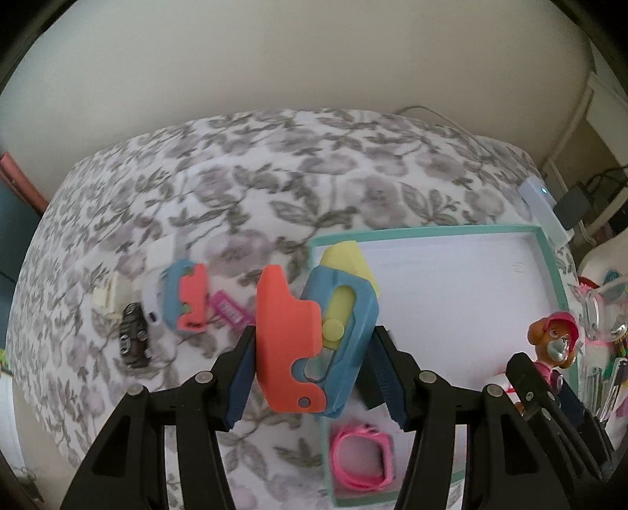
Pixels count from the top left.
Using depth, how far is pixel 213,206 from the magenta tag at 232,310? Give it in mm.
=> 139 mm
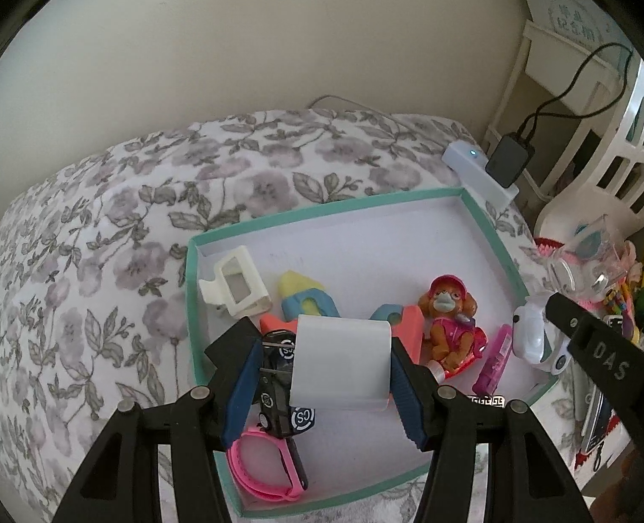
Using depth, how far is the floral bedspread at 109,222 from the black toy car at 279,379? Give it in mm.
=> 310 mm
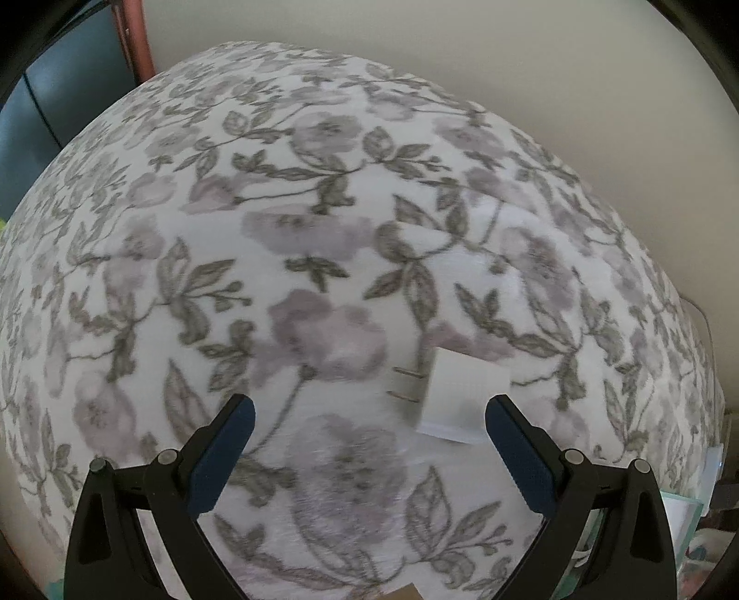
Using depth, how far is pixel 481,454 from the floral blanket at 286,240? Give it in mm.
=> 165 mm
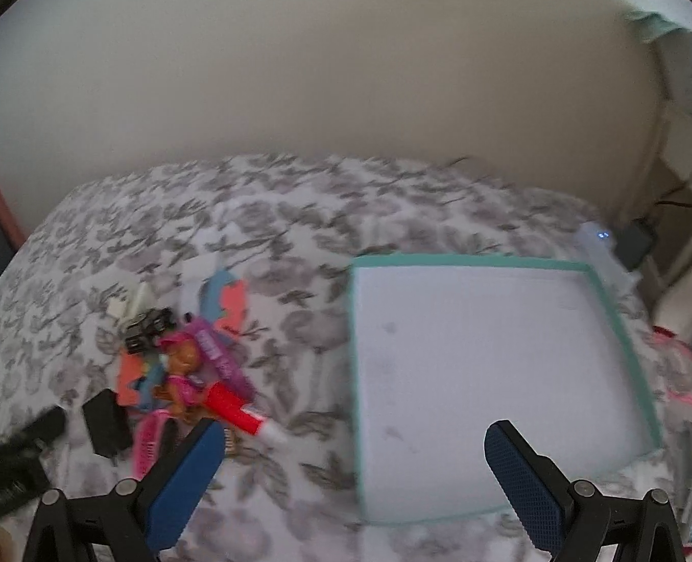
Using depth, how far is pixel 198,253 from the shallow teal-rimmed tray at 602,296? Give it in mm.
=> 493 mm
